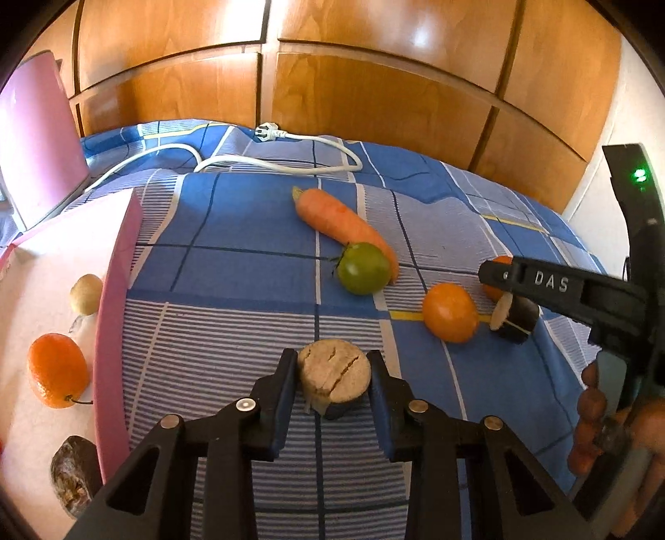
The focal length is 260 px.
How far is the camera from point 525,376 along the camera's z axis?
133mm

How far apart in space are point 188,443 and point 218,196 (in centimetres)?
19.8

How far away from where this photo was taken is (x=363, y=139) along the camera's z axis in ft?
1.18

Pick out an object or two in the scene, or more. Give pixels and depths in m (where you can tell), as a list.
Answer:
- white cable [270, 164]
- green tomato [363, 268]: 0.149 m
- small pale fruit [84, 293]
- mandarin [56, 369]
- pink-walled box [112, 332]: 0.096 m
- wooden cupboard [374, 83]: 0.288 m

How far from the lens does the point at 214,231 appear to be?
18.2cm

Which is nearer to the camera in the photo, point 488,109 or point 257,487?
point 257,487

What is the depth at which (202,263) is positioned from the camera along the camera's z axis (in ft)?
0.52

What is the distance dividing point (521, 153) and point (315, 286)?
1.720ft

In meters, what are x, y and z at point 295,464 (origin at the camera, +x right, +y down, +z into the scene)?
(-0.015, 0.076, 0.092)

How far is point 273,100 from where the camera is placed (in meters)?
0.30

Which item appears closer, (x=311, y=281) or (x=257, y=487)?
(x=257, y=487)

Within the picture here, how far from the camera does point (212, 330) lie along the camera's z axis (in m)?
0.13

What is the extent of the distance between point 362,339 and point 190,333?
0.10 meters

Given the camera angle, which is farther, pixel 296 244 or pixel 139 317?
pixel 296 244

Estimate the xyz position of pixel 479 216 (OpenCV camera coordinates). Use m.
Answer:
(0.182, -0.089, 0.266)

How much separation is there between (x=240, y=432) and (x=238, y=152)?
0.31m

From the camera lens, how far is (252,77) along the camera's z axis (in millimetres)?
267

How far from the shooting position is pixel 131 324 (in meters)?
0.12
